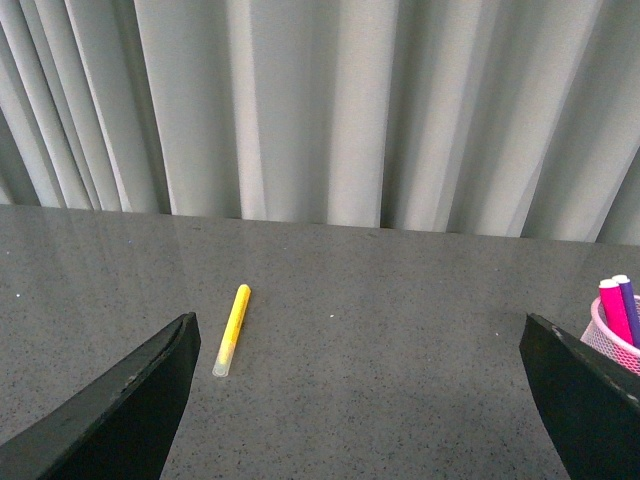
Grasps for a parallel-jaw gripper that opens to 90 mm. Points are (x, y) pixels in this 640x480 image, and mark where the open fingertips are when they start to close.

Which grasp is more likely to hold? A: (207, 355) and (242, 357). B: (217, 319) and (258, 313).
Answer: B

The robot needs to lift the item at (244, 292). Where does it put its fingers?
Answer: [[220, 323], [251, 326]]

